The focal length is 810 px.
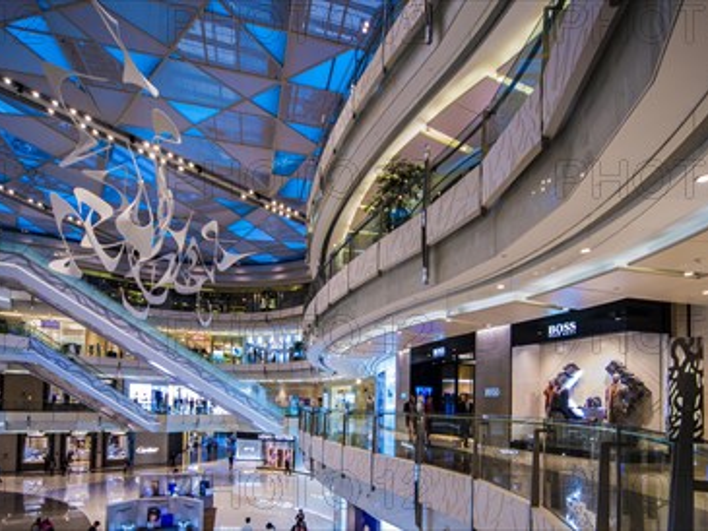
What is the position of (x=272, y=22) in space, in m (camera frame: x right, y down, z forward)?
(-1.71, -5.12, 17.15)

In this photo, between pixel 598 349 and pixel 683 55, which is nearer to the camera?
pixel 683 55

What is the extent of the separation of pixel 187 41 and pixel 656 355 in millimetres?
11805

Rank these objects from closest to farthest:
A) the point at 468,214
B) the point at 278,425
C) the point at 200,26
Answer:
the point at 468,214 < the point at 200,26 < the point at 278,425

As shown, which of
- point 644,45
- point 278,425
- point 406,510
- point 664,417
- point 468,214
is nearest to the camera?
point 644,45

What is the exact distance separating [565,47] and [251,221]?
1214 inches

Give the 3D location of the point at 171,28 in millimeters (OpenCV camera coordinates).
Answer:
(-3936, -5131, 17608)

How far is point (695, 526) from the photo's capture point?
382cm

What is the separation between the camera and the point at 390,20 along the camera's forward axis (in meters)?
13.2

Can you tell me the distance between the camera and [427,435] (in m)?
9.91

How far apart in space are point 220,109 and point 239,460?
94.2 feet

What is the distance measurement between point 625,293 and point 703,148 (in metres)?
7.64

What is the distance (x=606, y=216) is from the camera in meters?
7.74

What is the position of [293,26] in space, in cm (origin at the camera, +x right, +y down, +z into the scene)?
(-126, -503, 1710)

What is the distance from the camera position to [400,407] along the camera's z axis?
24.3 m

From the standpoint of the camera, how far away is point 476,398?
1957 centimetres

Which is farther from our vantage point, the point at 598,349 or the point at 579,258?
the point at 598,349

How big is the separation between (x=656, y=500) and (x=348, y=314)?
12.9m

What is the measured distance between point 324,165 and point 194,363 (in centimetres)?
1079

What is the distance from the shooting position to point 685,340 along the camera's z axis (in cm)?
466

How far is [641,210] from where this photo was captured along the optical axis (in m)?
7.12

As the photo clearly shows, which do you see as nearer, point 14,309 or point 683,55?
point 683,55

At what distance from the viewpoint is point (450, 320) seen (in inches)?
651
